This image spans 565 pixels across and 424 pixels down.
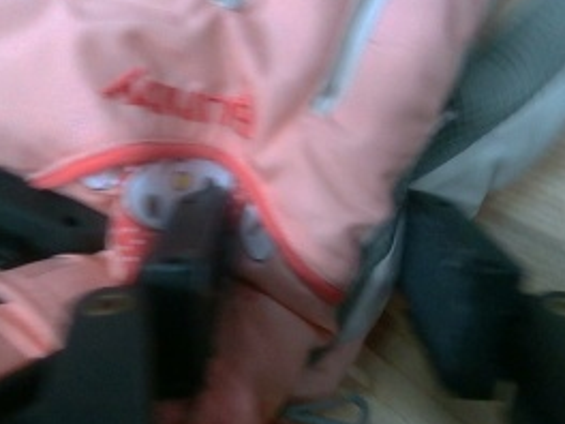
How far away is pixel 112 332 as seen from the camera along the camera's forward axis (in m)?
0.060

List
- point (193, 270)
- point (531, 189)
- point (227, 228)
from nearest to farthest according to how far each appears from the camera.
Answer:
point (193, 270)
point (227, 228)
point (531, 189)

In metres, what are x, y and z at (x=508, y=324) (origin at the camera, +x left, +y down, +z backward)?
(-0.034, 0.017, -0.071)

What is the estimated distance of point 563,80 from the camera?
0.322ft

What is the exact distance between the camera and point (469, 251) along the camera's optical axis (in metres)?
0.073

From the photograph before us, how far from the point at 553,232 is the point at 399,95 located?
0.192 feet

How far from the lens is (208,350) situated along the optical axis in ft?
0.245

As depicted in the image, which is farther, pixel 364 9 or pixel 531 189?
pixel 531 189

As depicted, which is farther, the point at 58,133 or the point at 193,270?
the point at 58,133

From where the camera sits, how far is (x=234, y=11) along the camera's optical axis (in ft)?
0.283

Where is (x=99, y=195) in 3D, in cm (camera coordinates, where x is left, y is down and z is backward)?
(3.8, -0.3, -9.5)

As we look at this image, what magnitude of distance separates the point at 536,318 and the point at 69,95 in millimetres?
88

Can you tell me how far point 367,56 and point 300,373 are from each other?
6.1cm

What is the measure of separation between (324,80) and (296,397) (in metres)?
0.062

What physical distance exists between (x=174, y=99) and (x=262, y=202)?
2.7cm

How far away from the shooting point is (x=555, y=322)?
65 mm

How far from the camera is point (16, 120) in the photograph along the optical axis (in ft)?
0.295

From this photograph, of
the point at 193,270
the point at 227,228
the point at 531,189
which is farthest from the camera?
the point at 531,189

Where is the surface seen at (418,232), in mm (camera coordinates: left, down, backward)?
(-25, 4, -86)

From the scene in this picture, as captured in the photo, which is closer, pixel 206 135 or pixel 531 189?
pixel 206 135

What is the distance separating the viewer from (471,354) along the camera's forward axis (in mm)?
70

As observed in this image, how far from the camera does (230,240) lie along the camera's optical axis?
8.9cm

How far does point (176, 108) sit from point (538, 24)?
3.19 inches
